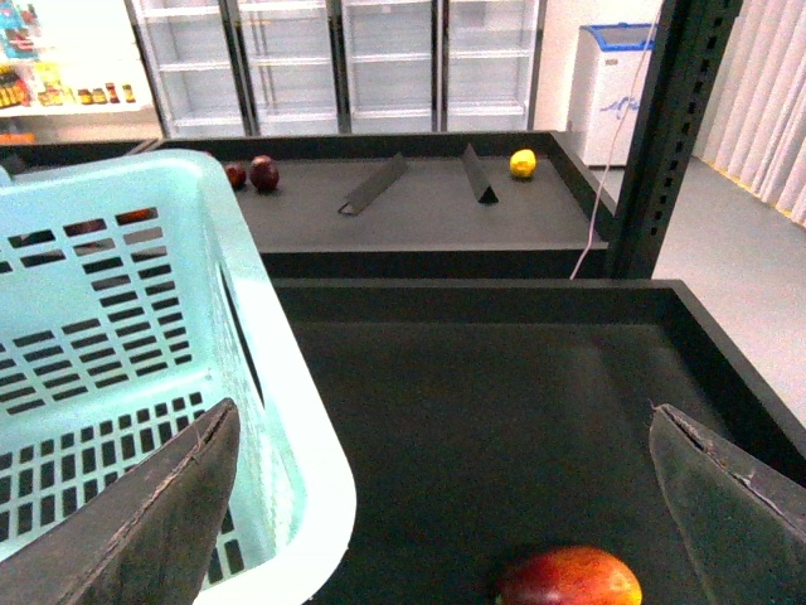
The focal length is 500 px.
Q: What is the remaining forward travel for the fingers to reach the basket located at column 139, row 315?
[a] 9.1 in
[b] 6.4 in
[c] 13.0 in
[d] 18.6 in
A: a
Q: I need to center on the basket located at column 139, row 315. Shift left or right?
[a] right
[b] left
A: b
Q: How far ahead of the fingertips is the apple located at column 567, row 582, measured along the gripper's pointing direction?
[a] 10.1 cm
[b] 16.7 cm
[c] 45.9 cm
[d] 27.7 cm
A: b
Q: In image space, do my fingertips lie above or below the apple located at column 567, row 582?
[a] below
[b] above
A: b
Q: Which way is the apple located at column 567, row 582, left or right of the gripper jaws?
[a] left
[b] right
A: b
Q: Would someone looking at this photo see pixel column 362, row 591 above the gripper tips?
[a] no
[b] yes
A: a
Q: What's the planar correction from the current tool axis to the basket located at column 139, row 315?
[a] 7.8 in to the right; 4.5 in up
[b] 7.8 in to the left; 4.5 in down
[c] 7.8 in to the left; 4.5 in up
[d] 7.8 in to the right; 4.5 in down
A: b
